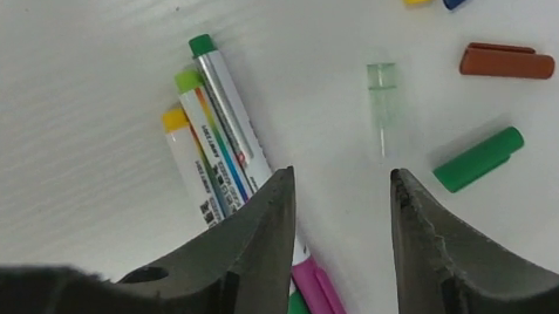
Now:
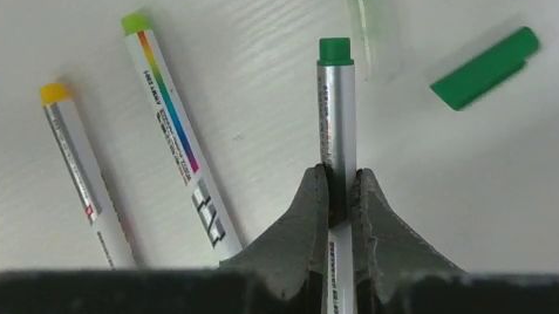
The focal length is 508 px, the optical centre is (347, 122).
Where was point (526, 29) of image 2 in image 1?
[513, 129]
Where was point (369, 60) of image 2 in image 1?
[383, 143]
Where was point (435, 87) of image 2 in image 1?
[436, 171]
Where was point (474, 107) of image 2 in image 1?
[466, 191]
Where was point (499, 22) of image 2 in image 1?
[491, 121]
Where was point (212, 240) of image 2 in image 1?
hidden
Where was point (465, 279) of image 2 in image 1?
on the gripper
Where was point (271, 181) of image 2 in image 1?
hidden
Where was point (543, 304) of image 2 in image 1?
on the gripper
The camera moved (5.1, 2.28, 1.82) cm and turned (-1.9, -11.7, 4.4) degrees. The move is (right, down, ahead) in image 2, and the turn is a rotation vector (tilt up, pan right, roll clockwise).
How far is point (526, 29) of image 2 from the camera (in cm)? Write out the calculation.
In image 1: (513, 129)
Lens distortion: small
Without the rotation = (513, 129) rotated by (1.9, 11.7, -4.4) degrees = (637, 94)
Shift in x = 637 - 526 = 111 px
Pixels from centre = 637 - 347 = 290 px
Depth = (focal length * move right - pixels from centre * move ahead) / shift = (508 * 5.1 - 290 * 1.82) / 111 = (2590.8 - 527.8) / 111 = 2063 / 111 = 18.6 cm
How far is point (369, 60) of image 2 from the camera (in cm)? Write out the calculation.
In image 1: (383, 143)
Lens distortion: small
Without the rotation = (383, 143) rotated by (1.9, 11.7, -4.4) degrees = (491, 120)
Shift in x = 491 - 369 = 122 px
Pixels from centre = 491 - 347 = 144 px
Depth = (focal length * move right - pixels from centre * move ahead) / shift = (508 * 5.1 - 144 * 1.82) / 122 = (2590.8 - 262.08) / 122 = 2328.72 / 122 = 19.1 cm
